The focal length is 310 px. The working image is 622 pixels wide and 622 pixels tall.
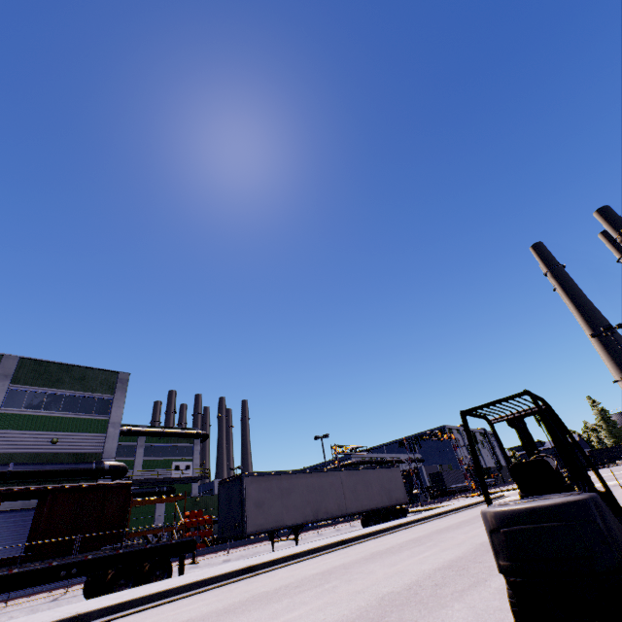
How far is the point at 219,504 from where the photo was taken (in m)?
17.4

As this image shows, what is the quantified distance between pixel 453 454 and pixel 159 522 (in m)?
71.9

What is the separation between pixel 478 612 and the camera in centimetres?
407

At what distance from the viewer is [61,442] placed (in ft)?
78.4

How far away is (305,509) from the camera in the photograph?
1822 cm

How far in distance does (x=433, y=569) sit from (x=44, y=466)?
85.7ft

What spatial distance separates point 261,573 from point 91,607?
4.87 m

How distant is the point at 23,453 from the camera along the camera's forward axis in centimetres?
2217

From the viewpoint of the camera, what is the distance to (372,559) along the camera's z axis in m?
9.44

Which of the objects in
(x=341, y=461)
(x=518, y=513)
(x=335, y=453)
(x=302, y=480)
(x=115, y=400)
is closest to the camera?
(x=518, y=513)

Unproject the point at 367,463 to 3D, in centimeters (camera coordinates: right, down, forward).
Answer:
(1231, 3292, 6731)

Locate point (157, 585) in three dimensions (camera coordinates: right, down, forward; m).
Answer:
(-4.92, 8.83, 10.00)

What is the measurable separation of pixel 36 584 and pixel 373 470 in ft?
64.6

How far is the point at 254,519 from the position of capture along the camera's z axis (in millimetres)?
15930

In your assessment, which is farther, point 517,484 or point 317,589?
point 317,589

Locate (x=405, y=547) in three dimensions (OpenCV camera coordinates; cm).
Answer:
(320, 800, 1051)

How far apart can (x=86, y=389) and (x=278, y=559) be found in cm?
2381

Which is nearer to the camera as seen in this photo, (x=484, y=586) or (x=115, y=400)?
(x=484, y=586)

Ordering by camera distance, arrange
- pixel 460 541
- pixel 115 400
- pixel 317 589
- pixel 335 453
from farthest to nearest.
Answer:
pixel 335 453
pixel 115 400
pixel 460 541
pixel 317 589

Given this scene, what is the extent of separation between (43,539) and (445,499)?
160ft

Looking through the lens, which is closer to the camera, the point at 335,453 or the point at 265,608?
the point at 265,608

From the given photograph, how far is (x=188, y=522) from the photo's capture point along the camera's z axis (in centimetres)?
2700

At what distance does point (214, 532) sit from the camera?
35844mm
